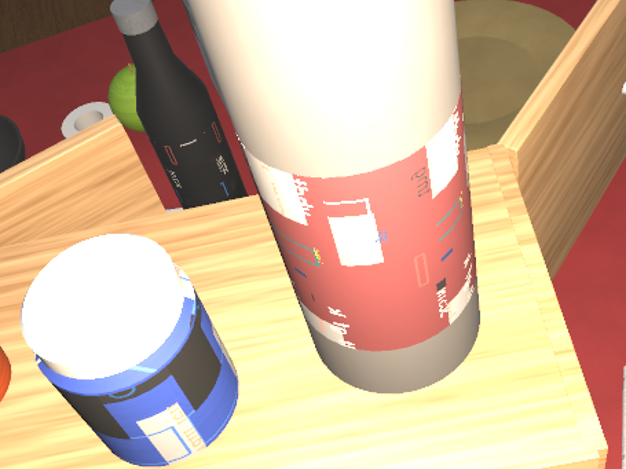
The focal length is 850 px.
range to the spot at pixel <157, 143> = 70 cm
point-to-point distance the spot at pixel <157, 143>–the spot at pixel <21, 431> = 32 cm
depth reading for the spot at pixel <588, 208> = 69 cm
the spot at pixel <593, 136> camera depth = 63 cm
camera-to-spot at pixel <21, 431> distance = 44 cm
